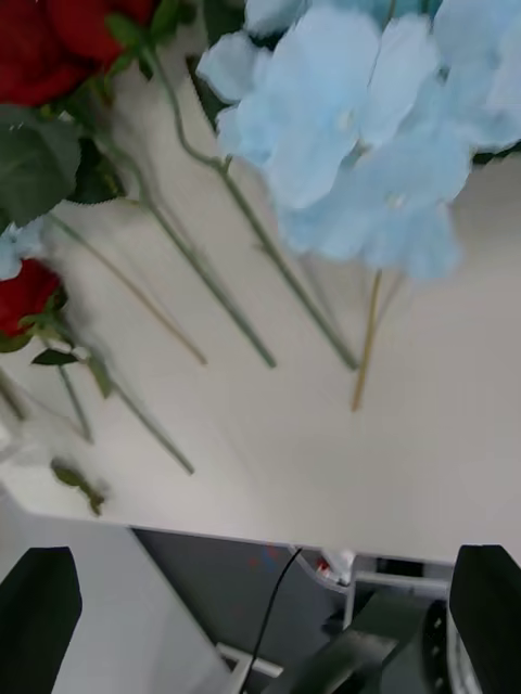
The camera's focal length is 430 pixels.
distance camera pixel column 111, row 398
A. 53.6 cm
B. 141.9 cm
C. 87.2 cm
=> A
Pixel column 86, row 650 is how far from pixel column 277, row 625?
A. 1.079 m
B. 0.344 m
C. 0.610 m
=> A
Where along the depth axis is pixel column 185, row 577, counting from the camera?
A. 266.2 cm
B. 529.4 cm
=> A
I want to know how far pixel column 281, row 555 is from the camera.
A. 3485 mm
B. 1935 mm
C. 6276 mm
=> B
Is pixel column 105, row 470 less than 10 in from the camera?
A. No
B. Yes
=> A
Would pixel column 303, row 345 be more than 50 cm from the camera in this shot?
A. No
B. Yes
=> A
